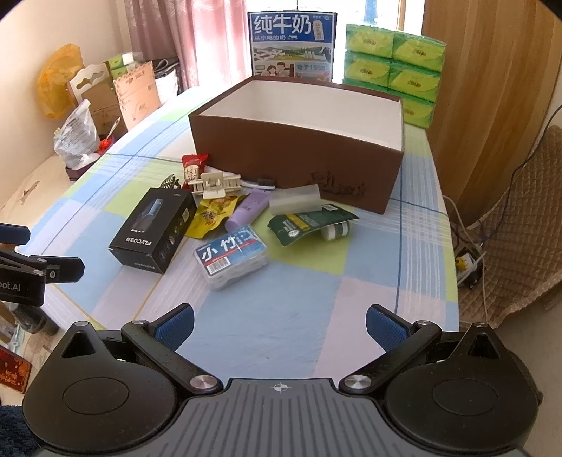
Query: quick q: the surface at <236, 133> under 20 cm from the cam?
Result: Nope
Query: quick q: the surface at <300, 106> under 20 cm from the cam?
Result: Nope
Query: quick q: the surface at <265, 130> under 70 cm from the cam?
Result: Yep
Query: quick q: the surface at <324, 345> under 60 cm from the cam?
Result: Yep
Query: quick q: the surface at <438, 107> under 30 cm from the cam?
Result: Nope
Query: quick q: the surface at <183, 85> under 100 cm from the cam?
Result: Nope
